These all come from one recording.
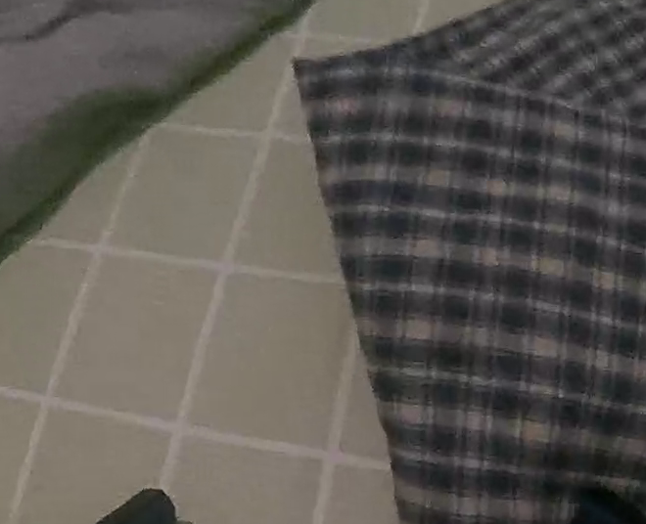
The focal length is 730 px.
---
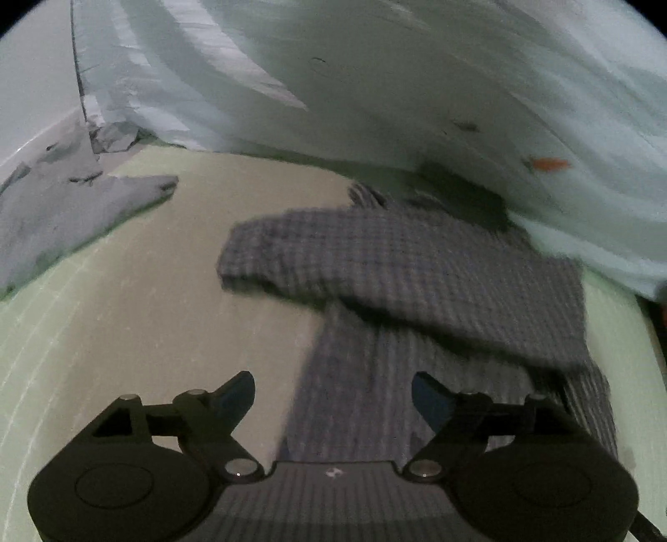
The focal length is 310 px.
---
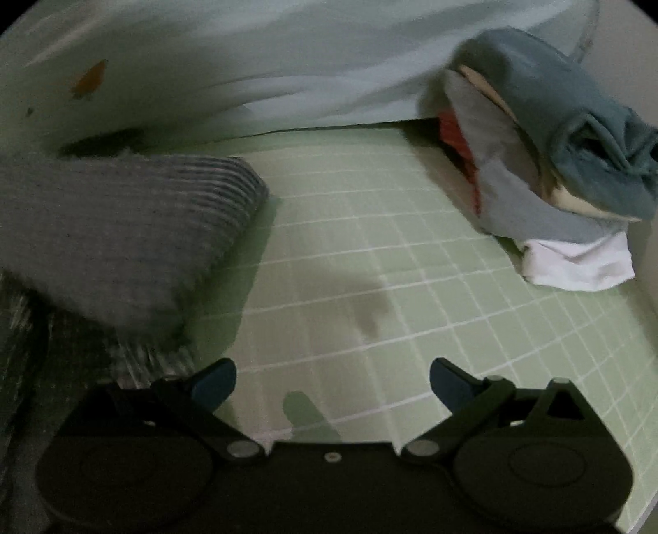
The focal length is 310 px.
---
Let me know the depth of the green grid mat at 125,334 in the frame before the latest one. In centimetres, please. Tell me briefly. Looks like 23 centimetres.
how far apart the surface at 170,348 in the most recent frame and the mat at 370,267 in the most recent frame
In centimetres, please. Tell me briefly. Just about 17 centimetres.
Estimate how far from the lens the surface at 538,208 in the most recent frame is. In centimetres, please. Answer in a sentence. It's roughly 25 centimetres from the lens.
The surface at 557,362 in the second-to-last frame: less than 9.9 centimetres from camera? Nope.
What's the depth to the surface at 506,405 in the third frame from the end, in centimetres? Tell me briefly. Somewhere near 14 centimetres.
